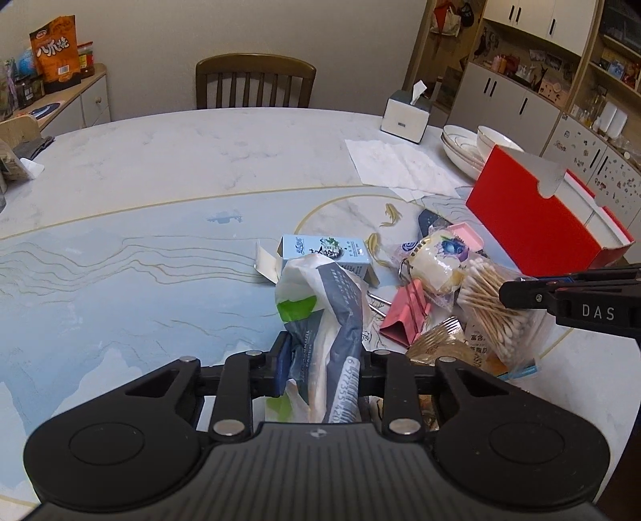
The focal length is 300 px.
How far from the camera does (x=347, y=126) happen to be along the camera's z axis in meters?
0.532

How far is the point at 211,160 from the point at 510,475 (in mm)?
417

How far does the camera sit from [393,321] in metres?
0.219

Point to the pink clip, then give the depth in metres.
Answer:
[405, 313], 0.218 metres

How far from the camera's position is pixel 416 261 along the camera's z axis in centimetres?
25.0

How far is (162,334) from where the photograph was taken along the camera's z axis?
0.647ft

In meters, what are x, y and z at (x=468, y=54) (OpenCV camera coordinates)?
(1.341, -1.889, 1.913)

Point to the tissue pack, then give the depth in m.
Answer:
(329,321), 0.114 m

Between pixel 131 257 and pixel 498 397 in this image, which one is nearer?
pixel 498 397

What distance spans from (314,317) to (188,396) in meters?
0.059

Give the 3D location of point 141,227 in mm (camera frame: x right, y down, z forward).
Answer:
(-178, -41, 266)

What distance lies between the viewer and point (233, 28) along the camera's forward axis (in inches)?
31.62

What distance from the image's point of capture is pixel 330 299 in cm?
11.7

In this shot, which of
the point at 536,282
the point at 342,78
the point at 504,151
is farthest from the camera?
the point at 342,78

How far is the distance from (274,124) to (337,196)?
23.0 cm

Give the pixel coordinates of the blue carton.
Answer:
(325, 253)

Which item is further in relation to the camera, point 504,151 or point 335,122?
point 335,122

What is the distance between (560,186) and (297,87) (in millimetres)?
963

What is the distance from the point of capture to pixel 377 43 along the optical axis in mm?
1011

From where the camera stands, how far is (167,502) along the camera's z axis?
35 mm
